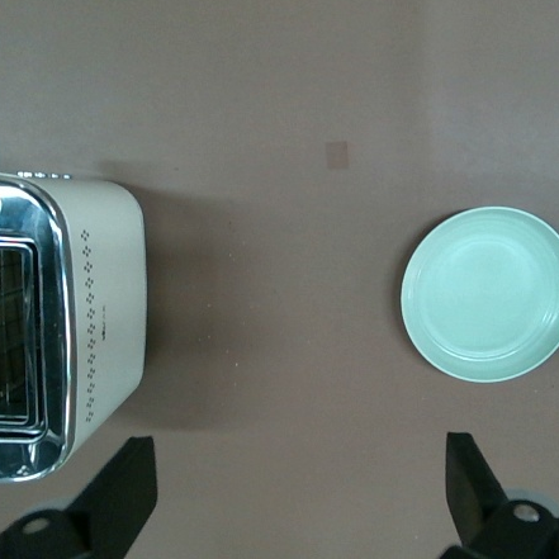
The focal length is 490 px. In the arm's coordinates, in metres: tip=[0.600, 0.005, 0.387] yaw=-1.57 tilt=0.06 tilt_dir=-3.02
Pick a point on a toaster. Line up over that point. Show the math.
Toaster: at (96, 318)
Spot straight below the gripper: (323, 263)
Gap right in the picture: about -0.192 m
Gap up in the picture: about -0.022 m
Picture right, in the arm's axes = (cos(yaw), sin(yaw)) = (cos(-1.57), sin(-1.57)) = (0.001, -1.000)
Picture up, in the arm's axes = (-sin(yaw), cos(yaw)) = (1.000, 0.001)
Move = gap right * picture right + gap up * picture up = -0.192 * (0.001, -1.000) + (-0.022) * (1.000, 0.001) = (-0.022, 0.192) m
Target = tip + move = (0.600, 0.005) + (-0.022, 0.192) = (0.578, 0.197) m
Length of the move = sqrt((-0.022)^2 + 0.192^2) = 0.193 m
Lined up to begin with (within 0.02 m)? 0.193 >= 0.02, so no
